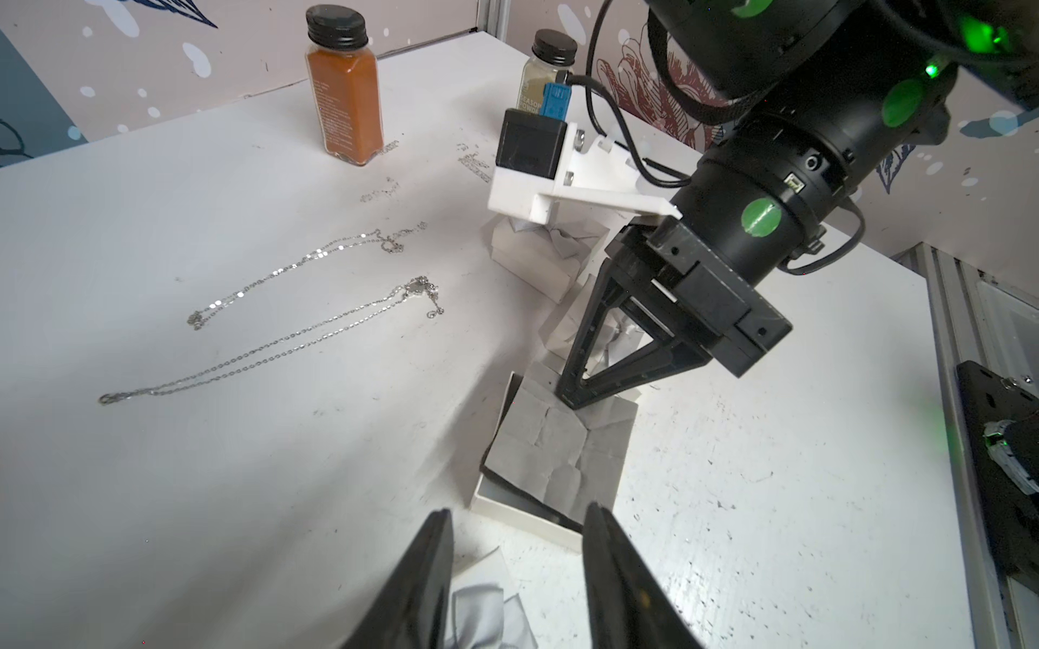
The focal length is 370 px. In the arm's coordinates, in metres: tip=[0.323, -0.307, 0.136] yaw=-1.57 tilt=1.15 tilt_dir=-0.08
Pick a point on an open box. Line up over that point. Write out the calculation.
Open box: pixel (528, 509)
Spot straight below the gripper: (480, 567)
Offset right in the image ≈ 0.025 m
Offset up in the image ≈ 0.026 m
Image right, in the arm's axes = (cos(yaw), sin(yaw)) = (cos(-1.57), sin(-1.57)) = (0.001, -1.000)
Image up, in the arm's axes = (-sin(yaw), cos(yaw)) = (1.000, 0.001)
Move = offset right × image right + offset up × image up = 0.025 × (0.001, -1.000) + 0.026 × (1.000, 0.001) = (0.026, -0.025) m
Target = tip + move = (0.323, -0.307) + (0.026, -0.025) = (0.349, -0.332) m
Distance to move = √(0.026² + (-0.025)²) = 0.036 m
Lined up before the move (within 0.02 m)? 0.036 ≥ 0.02, so no
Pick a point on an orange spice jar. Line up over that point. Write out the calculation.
Orange spice jar: pixel (344, 95)
Spot straight below the gripper: (480, 567)
Offset right in the image ≈ -0.135 m
Offset up in the image ≈ 0.300 m
Image right, in the arm's axes = (cos(yaw), sin(yaw)) = (cos(-1.57), sin(-1.57)) = (0.001, -1.000)
Image up, in the arm's axes = (-sin(yaw), cos(yaw)) = (1.000, 0.001)
Move = offset right × image right + offset up × image up = -0.135 × (0.001, -1.000) + 0.300 × (1.000, 0.001) = (0.300, 0.135) m
Target = tip + move = (0.323, -0.307) + (0.300, 0.135) = (0.623, -0.172) m
Distance to move = √(0.300² + 0.135²) = 0.329 m
Lined up before the move (within 0.02 m)? 0.329 ≥ 0.02, so no
